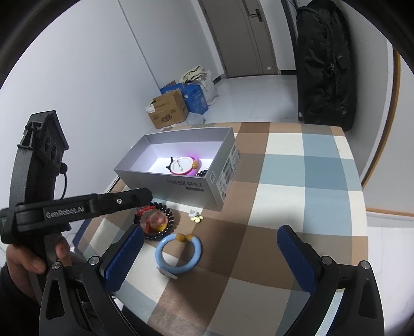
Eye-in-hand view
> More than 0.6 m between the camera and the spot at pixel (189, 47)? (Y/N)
Y
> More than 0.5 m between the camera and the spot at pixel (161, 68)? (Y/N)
Y
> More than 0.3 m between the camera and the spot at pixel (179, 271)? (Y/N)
N
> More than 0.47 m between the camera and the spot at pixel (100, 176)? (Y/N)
Y
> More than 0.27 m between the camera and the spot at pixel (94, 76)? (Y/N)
Y
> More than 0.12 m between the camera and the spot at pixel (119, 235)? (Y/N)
Y
